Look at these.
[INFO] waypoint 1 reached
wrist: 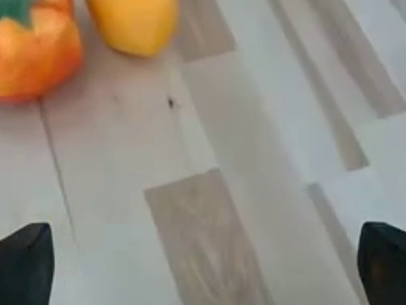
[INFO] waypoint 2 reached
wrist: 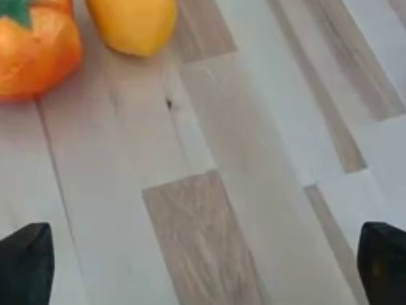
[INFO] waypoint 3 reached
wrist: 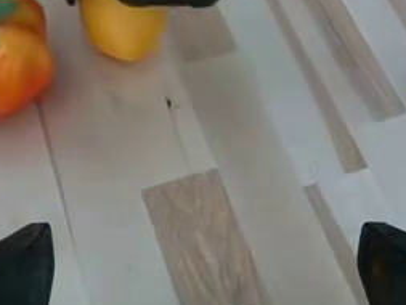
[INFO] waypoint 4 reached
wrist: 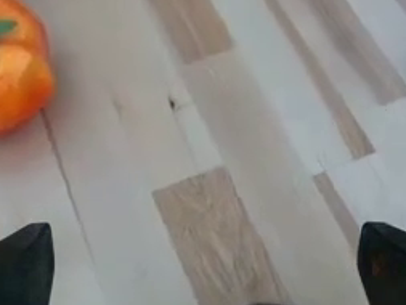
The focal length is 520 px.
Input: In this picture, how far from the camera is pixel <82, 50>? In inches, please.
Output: About 13.1 in
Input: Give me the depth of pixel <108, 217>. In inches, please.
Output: About 11.2 in
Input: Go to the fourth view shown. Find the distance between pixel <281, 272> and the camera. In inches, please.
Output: About 11.0 in
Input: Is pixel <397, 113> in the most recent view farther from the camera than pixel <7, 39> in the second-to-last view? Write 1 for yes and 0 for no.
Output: 1
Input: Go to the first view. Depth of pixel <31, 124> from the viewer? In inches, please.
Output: About 11.7 in
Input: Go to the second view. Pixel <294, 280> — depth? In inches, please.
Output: About 11.0 in
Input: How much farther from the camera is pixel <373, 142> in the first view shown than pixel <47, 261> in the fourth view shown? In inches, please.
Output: 8.7 in
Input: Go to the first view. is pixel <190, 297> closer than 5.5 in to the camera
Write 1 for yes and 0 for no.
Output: 0
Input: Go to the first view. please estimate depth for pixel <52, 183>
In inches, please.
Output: About 11.2 in
